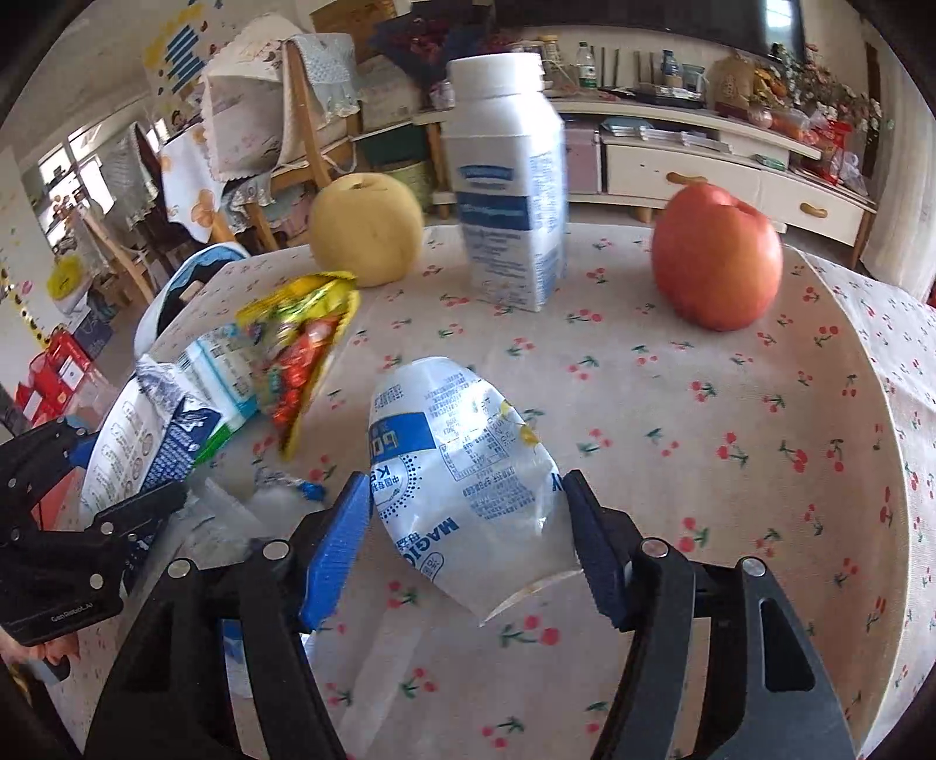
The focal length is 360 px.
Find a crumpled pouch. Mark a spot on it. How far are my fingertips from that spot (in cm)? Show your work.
Where the fingertips would meet: at (473, 486), depth ~ 12.9 cm
Crumpled pouch: at (463, 468), depth ~ 11.7 cm
Ahead = object depth - fingertip depth = 11.7 - 12.9 = -1.2 cm
Right of the fingertips ~ -0.4 cm
Down from the fingertips ~ -1.0 cm
Distance = sqrt(ahead**2 + right**2 + down**2) = sqrt((-1.2)**2 + (-0.4)**2 + (-1.0)**2) = 1.6 cm
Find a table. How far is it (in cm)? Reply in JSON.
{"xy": [760, 468], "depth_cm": 10.9}
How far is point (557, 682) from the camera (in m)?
0.083
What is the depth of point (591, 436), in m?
0.138
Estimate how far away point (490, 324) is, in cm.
19.1
